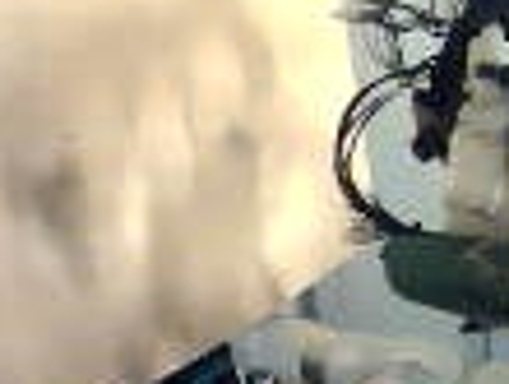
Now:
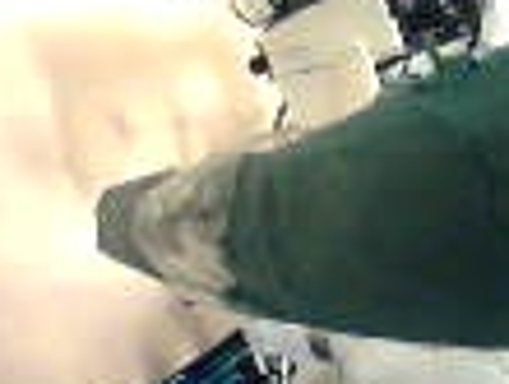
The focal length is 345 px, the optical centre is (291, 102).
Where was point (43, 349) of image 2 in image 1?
[10, 338]
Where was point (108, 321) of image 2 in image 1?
[88, 316]
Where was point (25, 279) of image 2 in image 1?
[0, 257]
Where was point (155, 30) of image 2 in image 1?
[187, 3]
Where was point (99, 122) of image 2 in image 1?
[111, 93]
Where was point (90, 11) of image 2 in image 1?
out of view
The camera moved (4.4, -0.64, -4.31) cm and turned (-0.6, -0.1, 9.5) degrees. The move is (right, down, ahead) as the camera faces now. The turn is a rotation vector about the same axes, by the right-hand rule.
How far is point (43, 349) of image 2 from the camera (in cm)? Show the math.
Match in image 1: (10, 338)
Lens distortion: too large to triangulate
Depth ≈ 27.5 cm
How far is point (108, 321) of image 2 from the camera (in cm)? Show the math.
Match in image 1: (88, 316)
Lens distortion: too large to triangulate
Depth ≈ 34.2 cm
